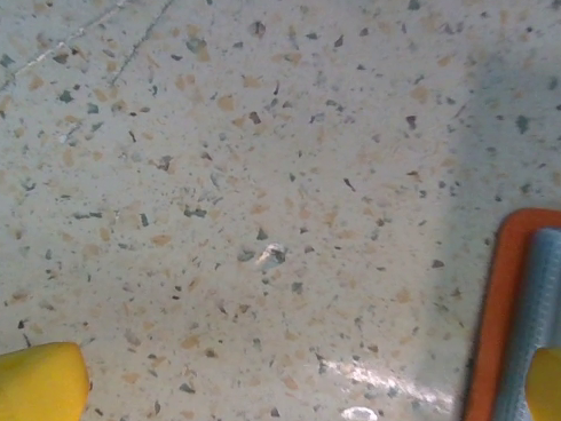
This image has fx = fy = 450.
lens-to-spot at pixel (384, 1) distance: 10.0 cm
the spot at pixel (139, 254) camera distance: 10.6 cm
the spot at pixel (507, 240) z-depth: 10.9 cm
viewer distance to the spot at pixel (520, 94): 10.4 cm
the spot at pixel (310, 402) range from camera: 11.4 cm
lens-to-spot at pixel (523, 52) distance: 10.3 cm
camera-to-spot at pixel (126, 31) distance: 9.8 cm
